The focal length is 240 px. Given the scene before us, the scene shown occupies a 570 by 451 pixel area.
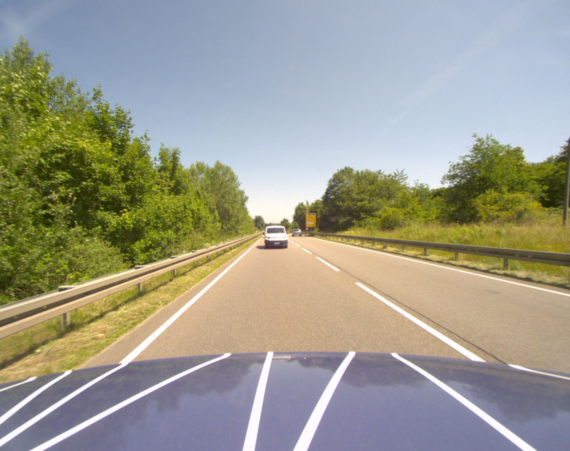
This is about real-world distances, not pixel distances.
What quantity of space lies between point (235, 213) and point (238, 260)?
2842 centimetres

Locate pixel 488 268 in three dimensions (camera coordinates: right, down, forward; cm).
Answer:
(757, 163, 948)

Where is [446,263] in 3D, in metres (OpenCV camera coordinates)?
(6.37, 1.51, 9.97)

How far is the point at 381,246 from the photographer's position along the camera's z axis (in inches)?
764

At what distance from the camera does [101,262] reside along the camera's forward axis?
269 inches

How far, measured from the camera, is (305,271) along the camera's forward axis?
9.04m

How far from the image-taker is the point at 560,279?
788 centimetres

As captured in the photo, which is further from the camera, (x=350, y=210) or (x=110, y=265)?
(x=350, y=210)

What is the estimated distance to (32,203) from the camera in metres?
5.59

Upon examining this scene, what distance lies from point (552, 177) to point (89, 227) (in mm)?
45811

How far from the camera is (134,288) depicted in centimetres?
451

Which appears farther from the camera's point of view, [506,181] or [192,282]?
[506,181]

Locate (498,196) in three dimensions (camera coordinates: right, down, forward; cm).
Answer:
(1680, -226, 2033)

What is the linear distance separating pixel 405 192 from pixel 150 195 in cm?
2911

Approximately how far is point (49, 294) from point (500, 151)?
30248 millimetres

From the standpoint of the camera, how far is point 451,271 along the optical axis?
851cm

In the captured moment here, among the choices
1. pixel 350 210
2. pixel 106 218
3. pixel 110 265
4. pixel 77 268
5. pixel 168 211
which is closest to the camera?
pixel 77 268

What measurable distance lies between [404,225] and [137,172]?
21853mm

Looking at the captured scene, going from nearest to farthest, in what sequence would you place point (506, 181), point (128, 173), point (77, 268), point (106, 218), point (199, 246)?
point (77, 268)
point (106, 218)
point (128, 173)
point (199, 246)
point (506, 181)

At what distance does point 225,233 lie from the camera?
1360 inches

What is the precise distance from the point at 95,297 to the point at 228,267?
6.90 m

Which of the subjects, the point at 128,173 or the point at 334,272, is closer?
the point at 334,272

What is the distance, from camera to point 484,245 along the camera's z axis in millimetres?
11564
